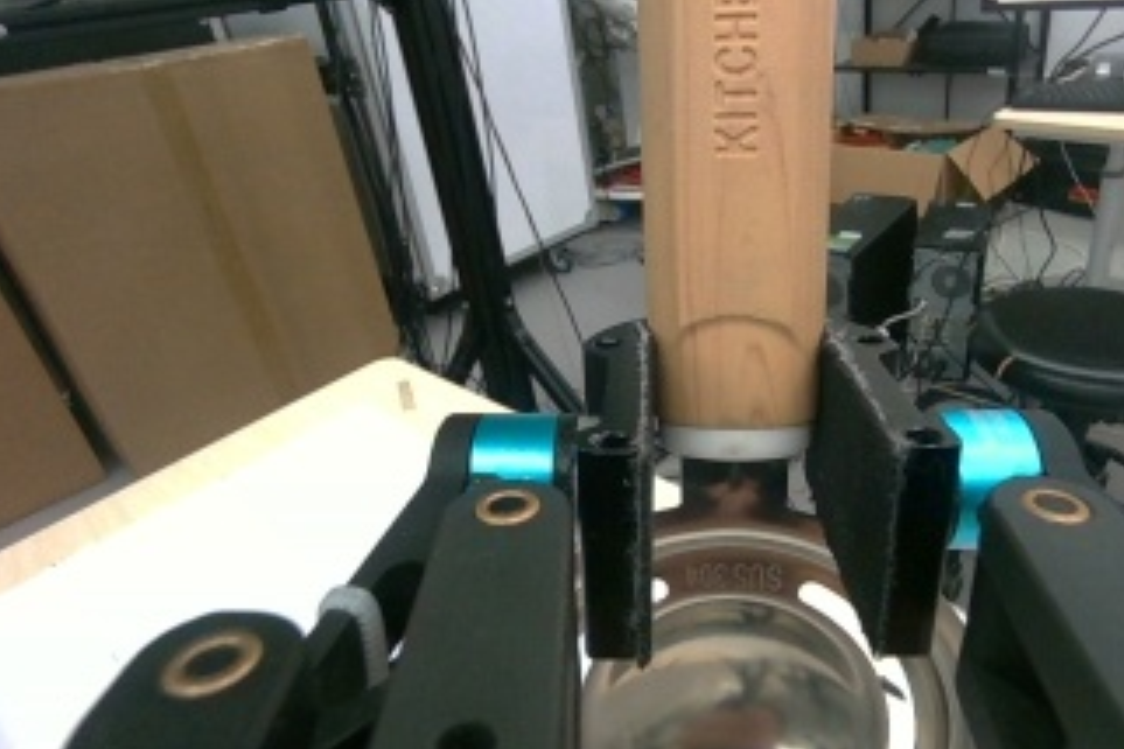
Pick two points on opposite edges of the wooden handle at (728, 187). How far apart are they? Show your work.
True size ~ 2.3 cm
Opposite edges: (646, 187), (828, 187)
Size in pixels = 828 - 646 = 182 px
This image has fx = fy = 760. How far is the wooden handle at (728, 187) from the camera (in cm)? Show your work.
Depth = focal length * true size / size in pixels = 760 * 2.3 / 182 = 9.6 cm
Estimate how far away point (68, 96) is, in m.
1.520
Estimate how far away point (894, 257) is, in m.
1.756
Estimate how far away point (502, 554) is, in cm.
6.0
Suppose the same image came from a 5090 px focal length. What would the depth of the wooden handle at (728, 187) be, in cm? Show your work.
Depth = focal length * true size / size in pixels = 5090 * 2.3 / 182 = 64.3 cm
